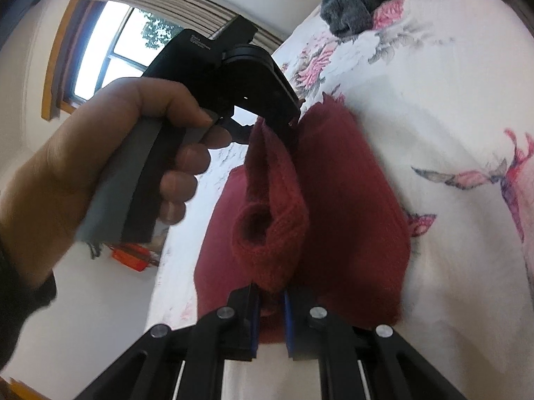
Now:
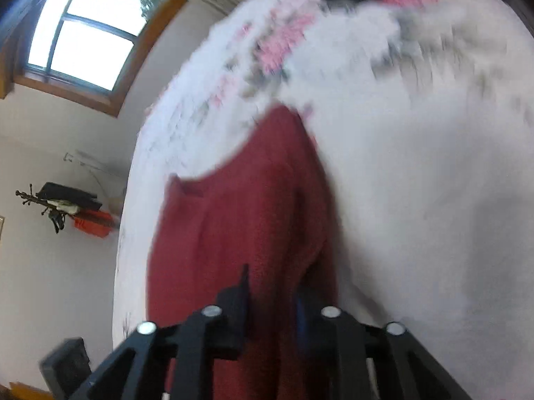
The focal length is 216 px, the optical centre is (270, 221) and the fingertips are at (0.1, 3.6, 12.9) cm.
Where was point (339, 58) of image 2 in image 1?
[351, 63]
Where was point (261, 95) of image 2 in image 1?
[306, 99]
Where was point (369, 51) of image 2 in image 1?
[366, 55]
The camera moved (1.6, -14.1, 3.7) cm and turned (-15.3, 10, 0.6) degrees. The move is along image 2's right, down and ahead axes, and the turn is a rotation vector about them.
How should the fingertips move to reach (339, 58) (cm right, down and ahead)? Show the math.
In image 1: (351, 63)
Lens distortion: too large to triangulate
Depth ≈ 15.0 cm
Right of the camera ≈ 6.3 cm
Down from the camera ≈ -15.1 cm
From the fingertips = (right, down, depth) - fingertips = (6.3, -15.1, 15.0) - (0.1, 3.6, 12.9) = (6.2, -18.7, 2.1) cm
If I closed now, would that point be between the fingertips? no
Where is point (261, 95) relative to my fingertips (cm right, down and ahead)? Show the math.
In image 1: (306, 99)
Lens distortion: too large to triangulate
Depth ≈ 23.8 cm
Right of the camera ≈ -1.2 cm
Down from the camera ≈ -15.8 cm
From the fingertips = (right, down, depth) - fingertips = (-1.2, -15.8, 23.8) - (0.1, 3.6, 12.9) = (-1.3, -19.4, 10.9) cm
If I closed now, would that point be between the fingertips? no
